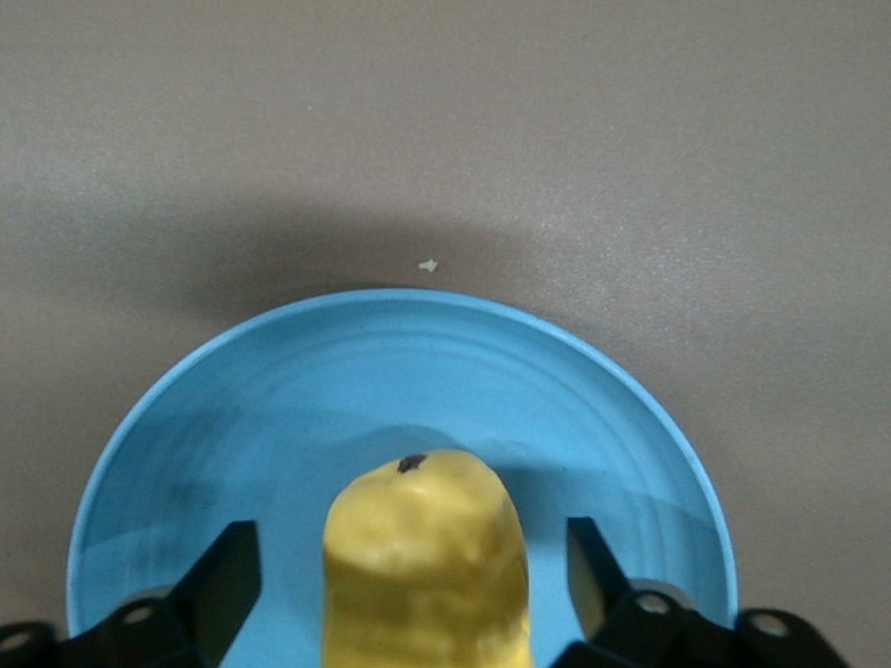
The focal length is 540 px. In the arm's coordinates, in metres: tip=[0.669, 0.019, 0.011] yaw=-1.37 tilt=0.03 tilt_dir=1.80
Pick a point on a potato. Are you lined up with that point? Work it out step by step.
Potato: at (425, 562)
Spot straight below the gripper: (413, 532)
Offset right in the image ≈ 0.006 m
Offset up in the image ≈ 0.010 m, ignoring height (the point only appears below the landing spot because of the viewpoint)
Image right, in the arm's axes = (cos(yaw), sin(yaw)) = (cos(-1.37), sin(-1.37)) = (0.199, -0.980)
Image up, in the arm's axes = (-sin(yaw), cos(yaw)) = (0.980, 0.199)
Move = offset right × image right + offset up × image up = 0.006 × (0.199, -0.980) + 0.010 × (0.980, 0.199) = (0.011, -0.004) m
Goal = tip + move = (0.669, 0.019) + (0.011, -0.004) = (0.680, 0.015) m
Length of the move = √(0.011² + (-0.004)²) = 0.012 m
Lined up (within 0.02 m)? 0.012 < 0.02, so yes
